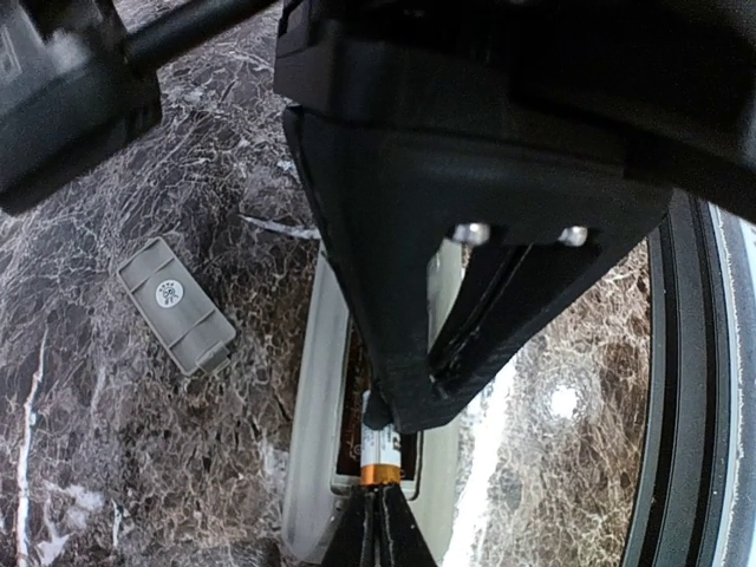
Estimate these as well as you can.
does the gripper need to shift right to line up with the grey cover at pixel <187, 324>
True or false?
False.

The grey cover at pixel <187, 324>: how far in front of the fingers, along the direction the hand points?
Estimated 5.3 cm.

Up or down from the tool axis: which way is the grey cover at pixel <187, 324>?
You'd move up.

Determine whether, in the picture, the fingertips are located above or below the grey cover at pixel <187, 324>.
The fingertips appear below the grey cover at pixel <187, 324> in the picture.

